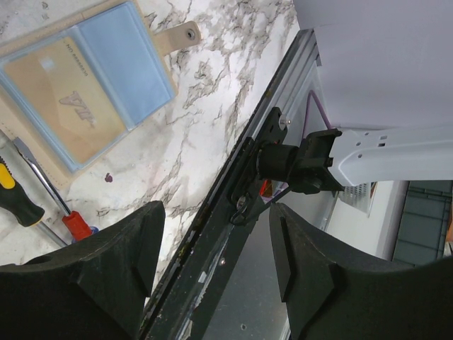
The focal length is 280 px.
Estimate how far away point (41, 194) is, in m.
0.221
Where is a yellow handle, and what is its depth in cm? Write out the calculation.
Pixel: (7, 180)
Edges: (7, 168), (7, 188)
Apparent span = 188 - 168 = 20 px
Real span ≈ 1.3 cm
Distance = focal length · real span / apparent span = 280 · 1.3 / 20 = 18.2 cm
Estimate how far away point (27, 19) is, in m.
0.196
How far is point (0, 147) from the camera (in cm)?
19.5
